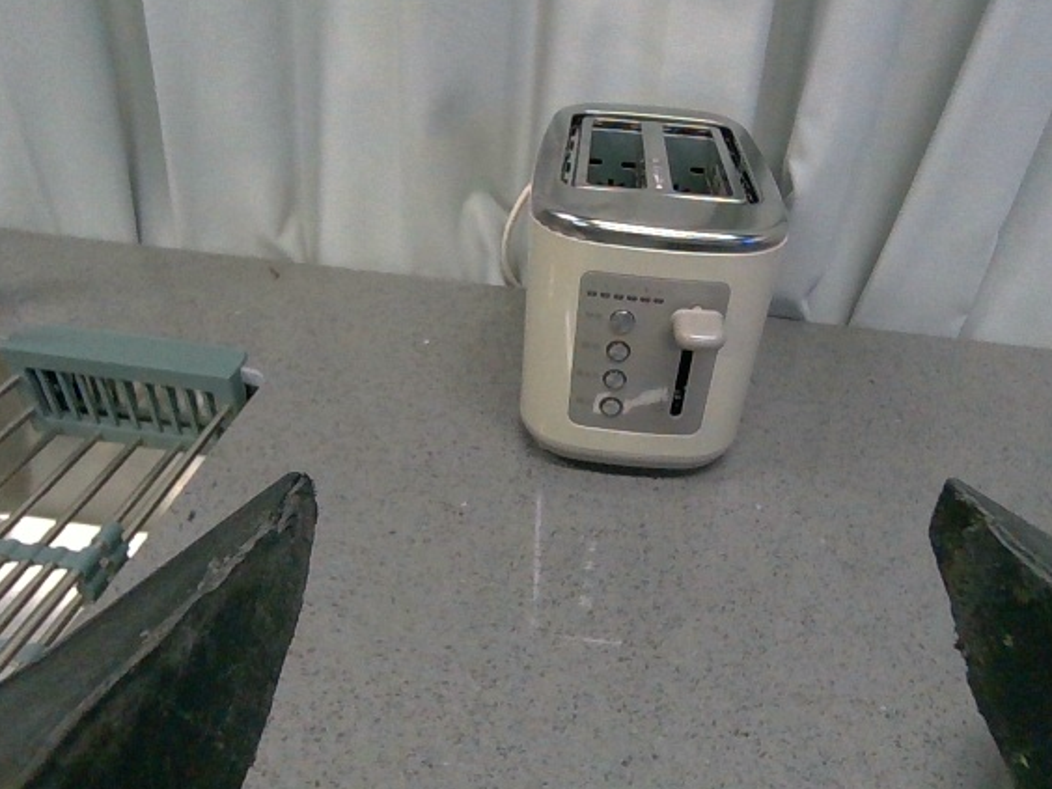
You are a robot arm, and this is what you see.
1. Does the cream toaster at (657,222) or the metal dish rack at (83,446) sit farther from the camera?
metal dish rack
2. Set the gripper width for the cream toaster at (657,222): how wide is it, in cm? Leave out the unit.
14.2
